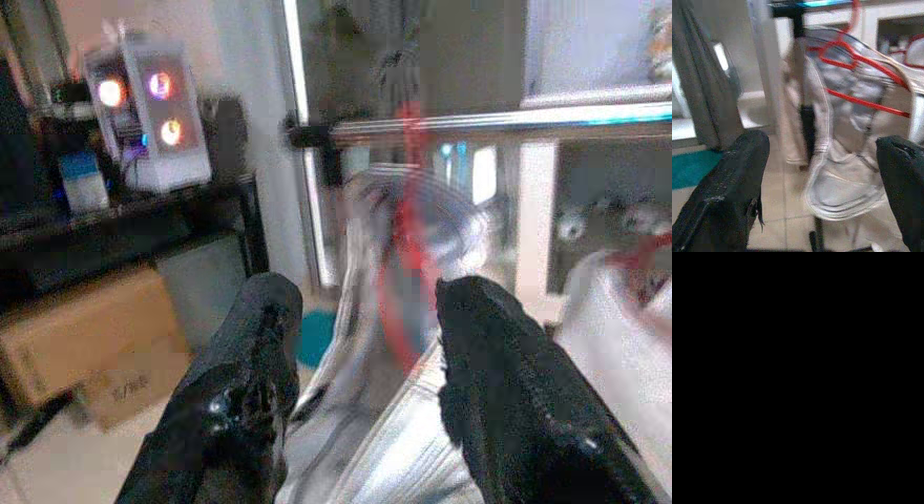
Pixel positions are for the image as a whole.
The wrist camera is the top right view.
The point at (876, 75) is at a depth of 35.3cm.
The point at (704, 39) is at a depth of 111.1cm.
The point at (688, 24) is at a depth of 105.8cm.
The point at (777, 36) is at a depth of 84.6cm.
